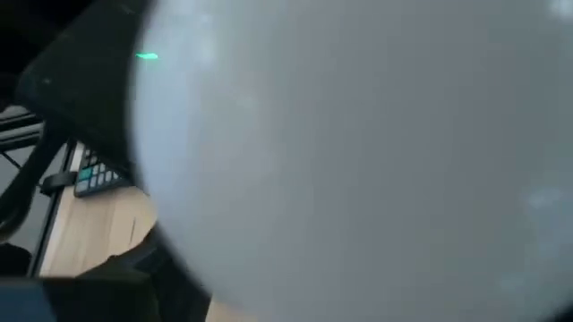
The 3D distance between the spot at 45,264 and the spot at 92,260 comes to 8 cm.
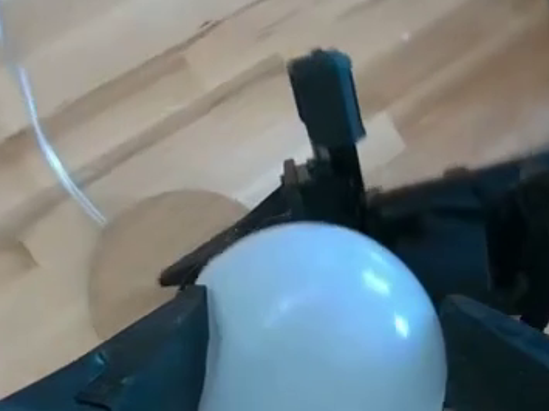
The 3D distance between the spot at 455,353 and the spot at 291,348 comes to 3 cm.
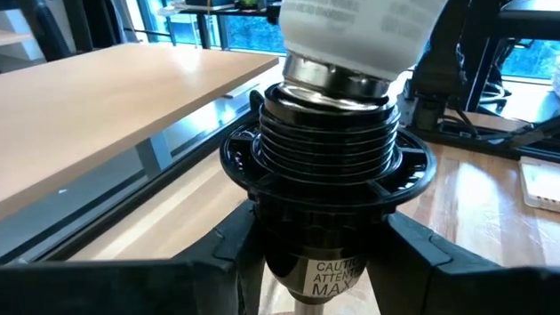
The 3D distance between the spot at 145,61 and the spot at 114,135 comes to 53 cm.
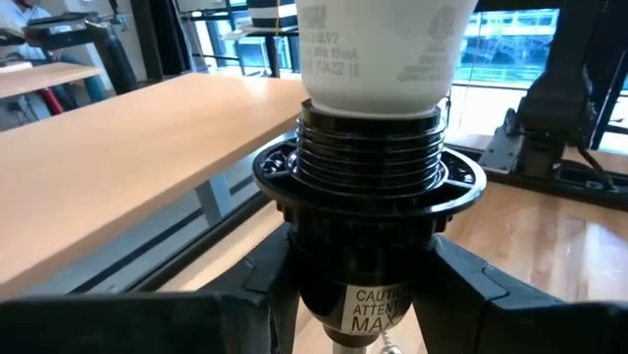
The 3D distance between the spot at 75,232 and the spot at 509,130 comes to 77 cm.
